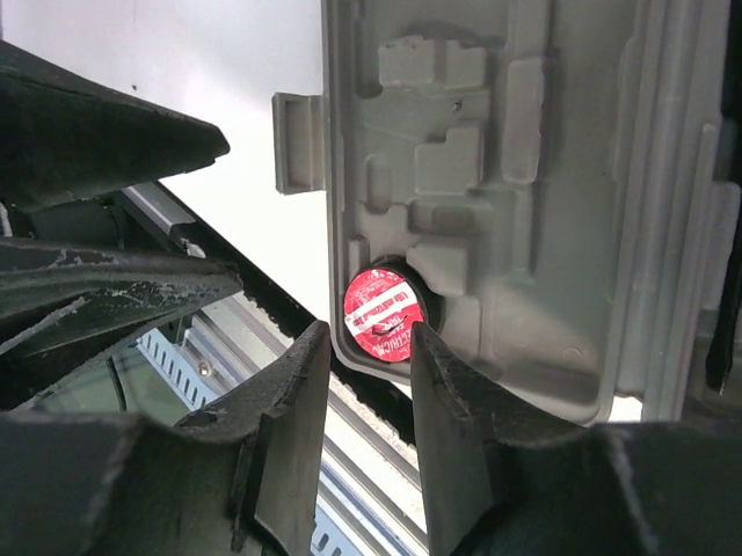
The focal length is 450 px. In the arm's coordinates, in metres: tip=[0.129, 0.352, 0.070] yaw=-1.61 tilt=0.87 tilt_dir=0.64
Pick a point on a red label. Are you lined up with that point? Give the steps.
Red label: pixel (383, 307)
Spot straight below the gripper: (440, 293)
Gap right in the image ≈ -0.024 m
Gap up in the image ≈ -0.009 m
Image right, in the arm's axes = (cos(yaw), sin(yaw)) = (cos(-1.61), sin(-1.61)) = (-0.039, -0.999)
Image up, in the arm's axes = (-sin(yaw), cos(yaw)) = (0.999, -0.039)
Move = gap right * image right + gap up * image up = -0.024 * (-0.039, -0.999) + (-0.009) * (0.999, -0.039) = (-0.008, 0.024) m
Target = tip + move = (0.129, 0.352) + (-0.008, 0.024) = (0.121, 0.376) m
Length of the move = sqrt((-0.008)^2 + 0.024^2) = 0.025 m
Lined up (within 0.02 m)? 0.025 >= 0.02, so no
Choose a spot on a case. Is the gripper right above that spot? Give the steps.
Case: pixel (522, 147)
Spot straight below the gripper: (440, 293)
Gap right in the image ≈ 0.029 m
Gap up in the image ≈ 0.058 m
Image right, in the arm's axes = (cos(yaw), sin(yaw)) = (cos(-1.61), sin(-1.61)) = (-0.039, -0.999)
Image up, in the arm's axes = (-sin(yaw), cos(yaw)) = (0.999, -0.039)
Move = gap right * image right + gap up * image up = 0.029 * (-0.039, -0.999) + 0.058 * (0.999, -0.039) = (0.057, -0.031) m
Target = tip + move = (0.129, 0.352) + (0.057, -0.031) = (0.186, 0.321) m
Length of the move = sqrt(0.057^2 + (-0.031)^2) = 0.065 m
Lined up (within 0.02 m)? 0.065 >= 0.02, so no
